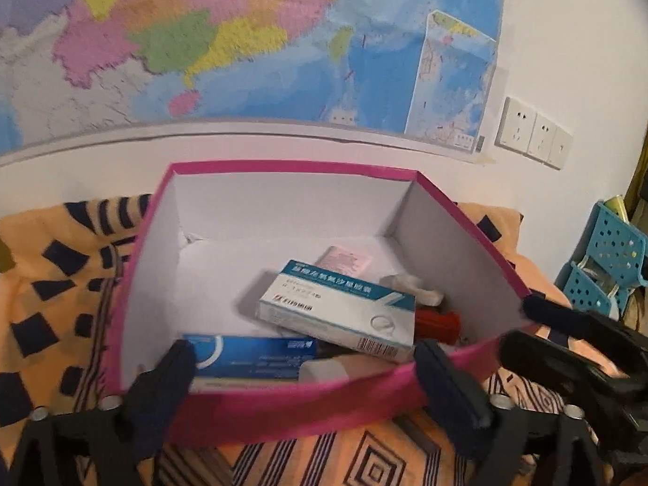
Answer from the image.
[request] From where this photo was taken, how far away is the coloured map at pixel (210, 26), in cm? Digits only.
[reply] 21.6
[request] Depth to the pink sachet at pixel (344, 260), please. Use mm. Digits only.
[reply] 313
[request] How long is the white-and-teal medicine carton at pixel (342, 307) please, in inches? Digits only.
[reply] 4.6
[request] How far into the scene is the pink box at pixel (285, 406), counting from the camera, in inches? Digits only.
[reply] 4.9
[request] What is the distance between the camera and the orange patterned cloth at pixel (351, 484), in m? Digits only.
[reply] 0.158
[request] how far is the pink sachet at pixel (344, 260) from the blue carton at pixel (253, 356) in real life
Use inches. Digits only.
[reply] 6.1
